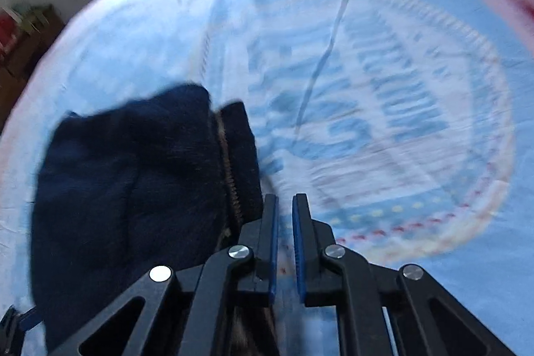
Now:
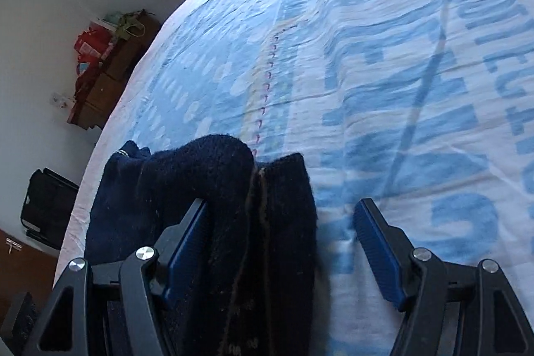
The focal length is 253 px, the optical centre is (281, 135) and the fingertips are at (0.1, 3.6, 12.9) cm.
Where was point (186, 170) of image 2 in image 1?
[164, 107]
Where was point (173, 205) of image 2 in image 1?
[151, 137]
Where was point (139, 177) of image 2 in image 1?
[109, 123]
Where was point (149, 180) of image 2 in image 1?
[125, 122]
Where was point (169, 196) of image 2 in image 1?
[148, 130]
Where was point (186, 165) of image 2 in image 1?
[164, 103]
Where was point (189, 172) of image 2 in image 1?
[167, 108]
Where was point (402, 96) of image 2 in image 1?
[304, 73]
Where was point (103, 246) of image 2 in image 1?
[61, 195]
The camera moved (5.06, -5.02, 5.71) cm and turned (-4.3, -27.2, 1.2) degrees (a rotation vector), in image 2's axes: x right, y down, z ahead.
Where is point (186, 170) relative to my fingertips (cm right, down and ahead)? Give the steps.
Match in image 1: (164, 107)
Lens distortion: small
Corrected for the turn = (164, 107) rotated by (4.3, 27.2, -1.2) degrees = (290, 92)
Shift in x = 290 - 186 = 104 px
Pixels from centre = 290 - 281 = 9 px
Depth = (focal length * move right - pixels from centre * move ahead) / shift = (253 * 5.06 - 9 * 5.71) / 104 = (1280.18 - 51.39) / 104 = 1228.79 / 104 = 11.8 cm
Right of the camera ≈ -4.7 cm
Down from the camera ≈ 1.7 cm
From the fingertips = (right, down, depth) - fingertips = (-4.7, 1.7, 11.8) - (0.1, 3.6, 12.9) = (-4.8, -1.9, -1.1) cm
Would the fingertips close on that exact spot? no
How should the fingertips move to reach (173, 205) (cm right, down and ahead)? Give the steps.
Match in image 1: (151, 137)
Lens distortion: large, but it mostly cancels out here
Corrected for the turn = (151, 137) rotated by (4.3, 27.2, -1.2) degrees = (281, 120)
Shift in x = 281 - 173 = 108 px
Pixels from centre = 281 - 281 = 0 px
Depth = (focal length * move right - pixels from centre * move ahead) / shift = (253 * 5.06 - 0 * 5.71) / 108 = (1280.18 - 0) / 108 = 1280.18 / 108 = 11.9 cm
Right of the camera ≈ -5.6 cm
Down from the camera ≈ 3.6 cm
From the fingertips = (right, down, depth) - fingertips = (-5.6, 3.6, 11.9) - (0.1, 3.6, 12.9) = (-5.7, 0.0, -1.0) cm
Would the fingertips close on that exact spot? no
